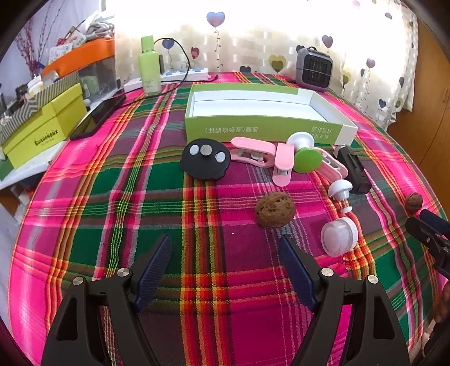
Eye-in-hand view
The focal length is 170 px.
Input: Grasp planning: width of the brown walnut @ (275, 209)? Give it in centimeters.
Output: 2.9 cm
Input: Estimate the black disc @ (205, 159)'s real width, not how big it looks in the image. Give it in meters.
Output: 0.046 m
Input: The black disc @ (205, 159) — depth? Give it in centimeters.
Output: 15.5 cm
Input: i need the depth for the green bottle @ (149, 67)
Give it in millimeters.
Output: 286 mm
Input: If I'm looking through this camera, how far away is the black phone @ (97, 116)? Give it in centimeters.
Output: 25.9 cm
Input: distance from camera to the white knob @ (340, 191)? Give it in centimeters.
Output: 13.0 cm
